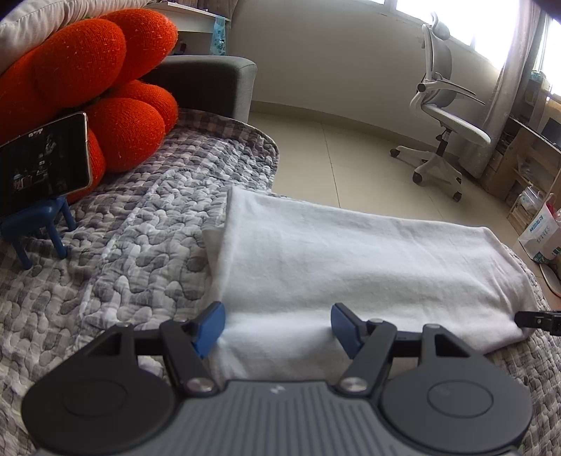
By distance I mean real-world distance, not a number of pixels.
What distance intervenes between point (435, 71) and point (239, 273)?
1.696m

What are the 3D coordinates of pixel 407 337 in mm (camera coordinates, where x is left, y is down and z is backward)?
(-52, 35, -90)

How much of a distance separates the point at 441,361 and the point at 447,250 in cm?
24.1

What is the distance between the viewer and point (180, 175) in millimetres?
321

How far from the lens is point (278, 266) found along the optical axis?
192mm

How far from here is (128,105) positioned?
276mm

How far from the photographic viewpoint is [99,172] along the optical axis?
0.842 feet

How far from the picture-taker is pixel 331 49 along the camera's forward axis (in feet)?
4.759

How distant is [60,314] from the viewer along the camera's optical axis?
16.1 centimetres

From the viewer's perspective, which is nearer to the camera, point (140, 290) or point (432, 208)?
point (140, 290)

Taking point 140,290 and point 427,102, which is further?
point 427,102

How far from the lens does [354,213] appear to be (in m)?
0.259

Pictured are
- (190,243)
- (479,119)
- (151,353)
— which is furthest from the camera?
(479,119)

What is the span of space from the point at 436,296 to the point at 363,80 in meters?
1.956

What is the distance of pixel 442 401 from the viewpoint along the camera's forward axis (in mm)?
47

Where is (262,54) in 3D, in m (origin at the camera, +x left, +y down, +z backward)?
(0.100, -1.383, -1.509)

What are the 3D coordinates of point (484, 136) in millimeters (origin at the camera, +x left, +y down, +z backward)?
(-1193, -636, -1054)

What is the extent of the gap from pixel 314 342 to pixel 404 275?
0.105 meters

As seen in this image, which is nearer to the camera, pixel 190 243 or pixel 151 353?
pixel 151 353

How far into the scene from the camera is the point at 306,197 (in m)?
1.073

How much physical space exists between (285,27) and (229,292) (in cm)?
197.4

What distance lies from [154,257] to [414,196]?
1.375 m

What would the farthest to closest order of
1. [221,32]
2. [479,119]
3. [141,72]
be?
1. [479,119]
2. [221,32]
3. [141,72]
